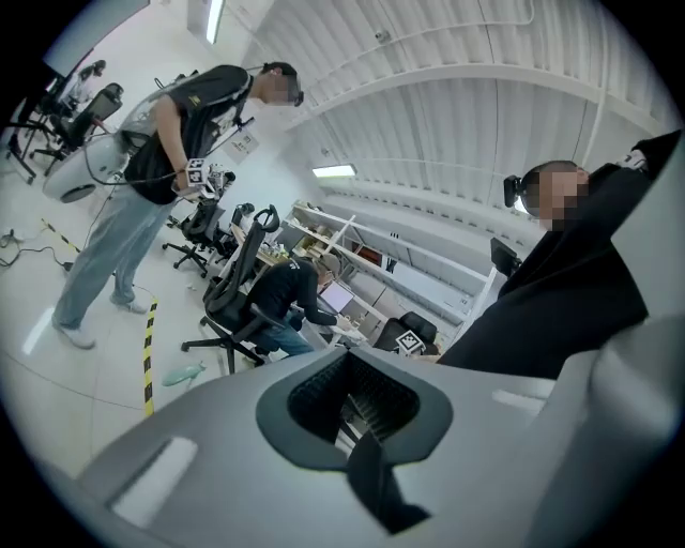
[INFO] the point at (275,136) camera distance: 2.67 m.
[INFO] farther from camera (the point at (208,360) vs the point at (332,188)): The point at (332,188).
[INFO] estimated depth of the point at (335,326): 1.20 m.
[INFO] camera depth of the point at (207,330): 1.12 m.
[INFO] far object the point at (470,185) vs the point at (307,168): The point at (307,168).
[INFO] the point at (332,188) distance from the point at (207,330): 4.24 m.
